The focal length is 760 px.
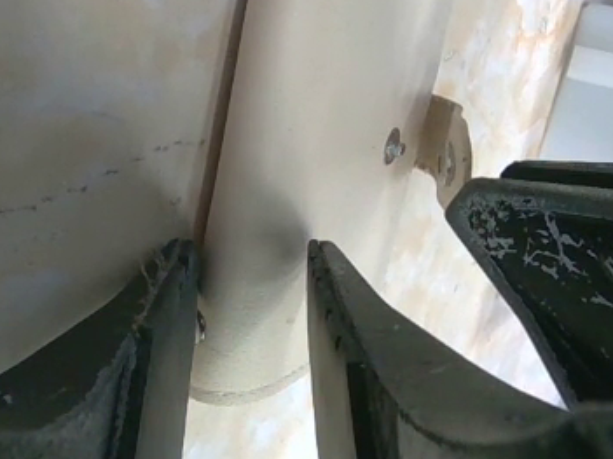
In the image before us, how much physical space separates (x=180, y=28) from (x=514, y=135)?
21.7 cm

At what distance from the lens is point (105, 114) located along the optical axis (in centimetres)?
12.1

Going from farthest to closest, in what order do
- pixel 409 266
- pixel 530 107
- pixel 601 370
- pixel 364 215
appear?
1. pixel 530 107
2. pixel 409 266
3. pixel 364 215
4. pixel 601 370

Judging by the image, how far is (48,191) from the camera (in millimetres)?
117

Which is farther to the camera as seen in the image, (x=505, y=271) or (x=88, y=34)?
(x=505, y=271)

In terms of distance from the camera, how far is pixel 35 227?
11.8cm

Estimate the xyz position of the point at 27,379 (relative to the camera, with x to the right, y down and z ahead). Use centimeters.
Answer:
(-3.0, 1.6, 7.9)

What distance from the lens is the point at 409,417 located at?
0.069 m

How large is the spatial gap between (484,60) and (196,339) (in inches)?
6.05

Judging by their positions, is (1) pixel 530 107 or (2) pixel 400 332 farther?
(1) pixel 530 107

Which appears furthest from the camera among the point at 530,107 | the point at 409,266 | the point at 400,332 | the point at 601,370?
the point at 530,107

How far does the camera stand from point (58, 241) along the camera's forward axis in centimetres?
12.3

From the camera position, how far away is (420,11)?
16.7 centimetres

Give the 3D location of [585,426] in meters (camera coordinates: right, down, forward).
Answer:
(0.012, 0.009, 0.035)

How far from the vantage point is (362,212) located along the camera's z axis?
7.01 inches

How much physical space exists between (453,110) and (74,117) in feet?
0.342

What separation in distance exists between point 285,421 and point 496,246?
0.315 feet

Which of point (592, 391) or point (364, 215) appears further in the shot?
point (364, 215)

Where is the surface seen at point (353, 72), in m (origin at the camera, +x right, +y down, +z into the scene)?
(0.009, -0.032, 0.154)

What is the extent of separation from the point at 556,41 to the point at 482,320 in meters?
0.136

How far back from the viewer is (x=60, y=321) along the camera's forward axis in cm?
13.0

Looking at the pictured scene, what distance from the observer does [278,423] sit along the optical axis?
0.222 metres

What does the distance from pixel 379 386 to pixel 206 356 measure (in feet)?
0.284
